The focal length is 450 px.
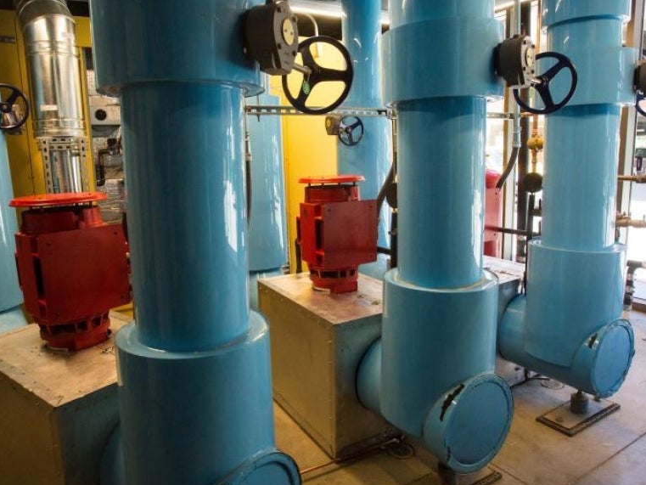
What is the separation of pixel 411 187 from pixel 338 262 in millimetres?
867

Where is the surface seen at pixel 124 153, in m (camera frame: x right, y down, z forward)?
(-0.41, -0.18, 0.91)

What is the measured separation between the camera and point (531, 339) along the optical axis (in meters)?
2.20

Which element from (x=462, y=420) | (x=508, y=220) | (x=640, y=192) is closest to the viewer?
(x=462, y=420)

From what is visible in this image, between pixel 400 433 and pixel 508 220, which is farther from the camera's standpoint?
pixel 508 220

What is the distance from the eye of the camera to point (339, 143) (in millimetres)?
2955

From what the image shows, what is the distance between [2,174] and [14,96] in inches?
18.3

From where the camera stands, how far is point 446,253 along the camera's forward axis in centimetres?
143

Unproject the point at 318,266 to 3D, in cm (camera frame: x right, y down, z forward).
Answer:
(-3, 12, 227)

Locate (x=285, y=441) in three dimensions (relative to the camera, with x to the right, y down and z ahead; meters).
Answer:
(-0.19, 0.97, 2.25)

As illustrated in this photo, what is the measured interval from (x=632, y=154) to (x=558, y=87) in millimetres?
2307

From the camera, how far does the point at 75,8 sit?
12.5 feet

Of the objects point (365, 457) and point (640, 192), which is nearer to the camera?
point (365, 457)

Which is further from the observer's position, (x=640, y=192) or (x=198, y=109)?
(x=640, y=192)

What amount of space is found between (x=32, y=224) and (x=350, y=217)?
134 centimetres

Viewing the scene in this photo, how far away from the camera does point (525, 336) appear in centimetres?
224

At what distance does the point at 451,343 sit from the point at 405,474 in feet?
2.88

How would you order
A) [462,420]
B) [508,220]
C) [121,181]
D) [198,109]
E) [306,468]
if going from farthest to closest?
[508,220]
[121,181]
[306,468]
[462,420]
[198,109]

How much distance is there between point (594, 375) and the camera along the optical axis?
2001mm

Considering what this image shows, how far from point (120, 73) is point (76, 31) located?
10.2 ft

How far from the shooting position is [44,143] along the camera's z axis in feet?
7.93

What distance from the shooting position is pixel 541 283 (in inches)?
83.5

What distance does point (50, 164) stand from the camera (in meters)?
2.41
